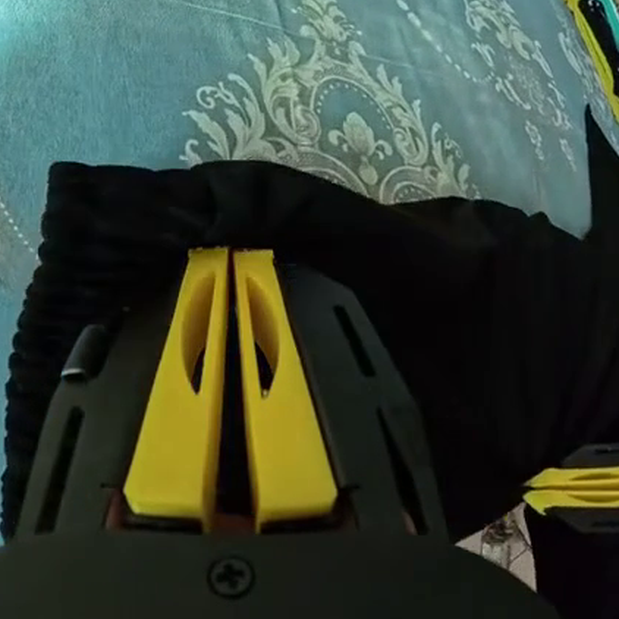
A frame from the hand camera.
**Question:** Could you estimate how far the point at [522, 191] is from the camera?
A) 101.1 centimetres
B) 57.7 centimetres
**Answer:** B)

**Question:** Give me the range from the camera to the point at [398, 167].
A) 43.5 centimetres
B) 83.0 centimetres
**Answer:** A)

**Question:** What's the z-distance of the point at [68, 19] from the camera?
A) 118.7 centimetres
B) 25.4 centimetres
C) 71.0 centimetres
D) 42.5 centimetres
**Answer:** B)

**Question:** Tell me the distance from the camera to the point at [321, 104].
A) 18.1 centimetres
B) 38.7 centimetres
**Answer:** B)

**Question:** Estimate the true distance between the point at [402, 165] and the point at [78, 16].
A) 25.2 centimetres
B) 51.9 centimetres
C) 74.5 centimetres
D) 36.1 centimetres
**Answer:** D)

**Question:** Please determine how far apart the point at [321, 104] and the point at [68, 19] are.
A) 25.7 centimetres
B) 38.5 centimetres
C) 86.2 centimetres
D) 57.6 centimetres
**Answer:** A)

